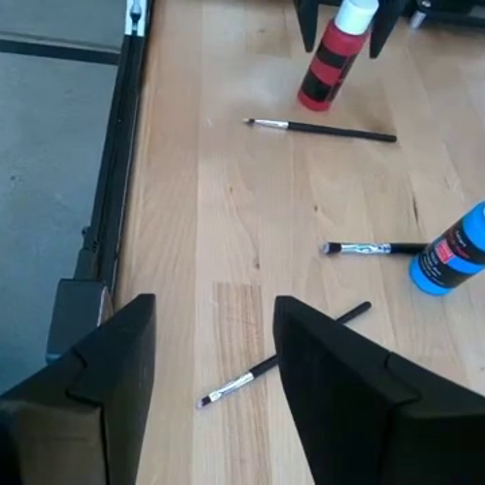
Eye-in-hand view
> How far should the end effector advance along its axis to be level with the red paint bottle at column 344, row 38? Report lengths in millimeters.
About 289 mm
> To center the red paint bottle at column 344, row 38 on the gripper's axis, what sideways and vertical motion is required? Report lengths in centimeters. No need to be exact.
Right: 12 cm, then up: 8 cm
